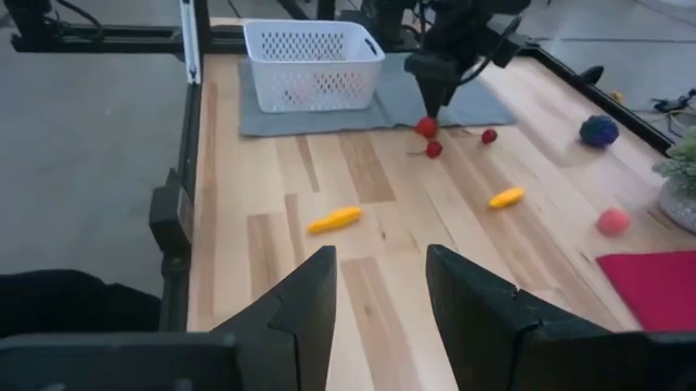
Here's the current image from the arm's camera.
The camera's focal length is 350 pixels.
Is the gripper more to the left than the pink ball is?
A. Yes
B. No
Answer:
A
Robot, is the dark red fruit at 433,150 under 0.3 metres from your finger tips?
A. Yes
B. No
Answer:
B
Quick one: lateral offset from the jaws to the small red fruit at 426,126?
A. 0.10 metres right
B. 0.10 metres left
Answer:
A
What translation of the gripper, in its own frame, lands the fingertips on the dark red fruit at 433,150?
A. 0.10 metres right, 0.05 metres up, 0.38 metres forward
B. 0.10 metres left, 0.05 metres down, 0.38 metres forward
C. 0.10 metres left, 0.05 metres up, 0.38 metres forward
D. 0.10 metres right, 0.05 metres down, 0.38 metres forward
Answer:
D
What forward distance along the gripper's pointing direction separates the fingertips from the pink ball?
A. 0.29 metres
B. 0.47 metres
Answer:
A
